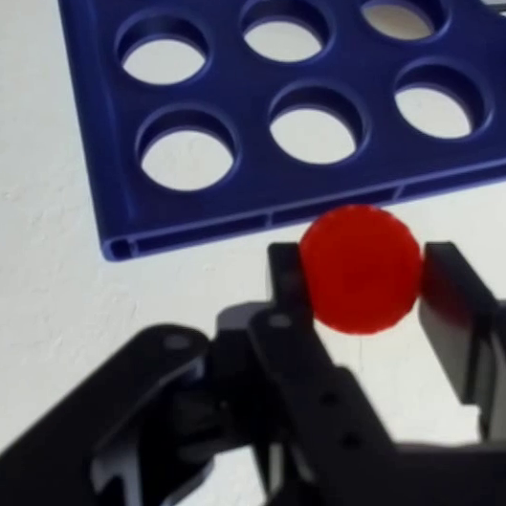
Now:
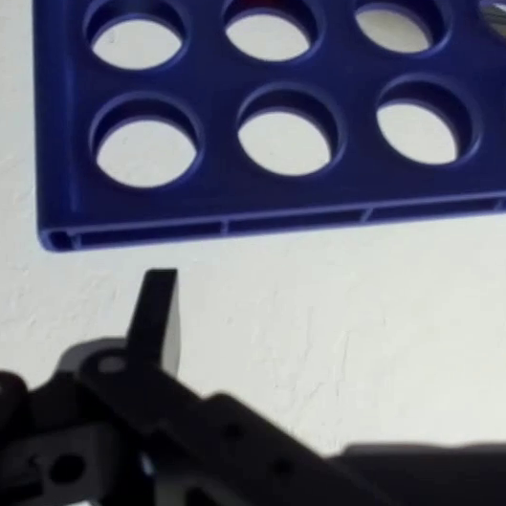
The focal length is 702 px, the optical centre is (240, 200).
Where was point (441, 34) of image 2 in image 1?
[442, 20]
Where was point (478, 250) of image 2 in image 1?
[472, 233]
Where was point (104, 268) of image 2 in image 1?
[124, 283]
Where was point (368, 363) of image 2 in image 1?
[384, 353]
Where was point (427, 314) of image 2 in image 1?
hidden
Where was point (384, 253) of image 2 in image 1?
hidden
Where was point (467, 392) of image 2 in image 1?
hidden
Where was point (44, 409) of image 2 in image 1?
on the gripper
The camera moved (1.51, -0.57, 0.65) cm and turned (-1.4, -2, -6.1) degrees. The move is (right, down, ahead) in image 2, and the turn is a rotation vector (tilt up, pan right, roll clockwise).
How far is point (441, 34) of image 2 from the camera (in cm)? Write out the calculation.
In image 1: (442, 20)
Lens distortion: small
With the camera's turn undone = (442, 20) rotated by (1.4, 2, 6.1) degrees = (489, 24)
Shift in x = 489 - 441 = 48 px
Pixels from centre = 489 - 240 = 249 px
Depth = (focal length * move right - pixels from centre * move ahead) / shift = (702 * 1.51 - 249 * 0.65) / 48 = (1060.02 - 161.85) / 48 = 898.17 / 48 = 18.7 cm
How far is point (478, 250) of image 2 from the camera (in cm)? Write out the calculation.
In image 1: (472, 233)
Lens distortion: small
With the camera's turn undone = (472, 233) rotated by (1.4, 2, 6.1) degrees = (495, 242)
Shift in x = 495 - 478 = 17 px
Pixels from centre = 495 - 240 = 255 px
Depth = (focal length * move right - pixels from centre * move ahead) / shift = (702 * 1.51 - 255 * 0.65) / 17 = (1060.02 - 165.75) / 17 = 894.27 / 17 = 52.6 cm
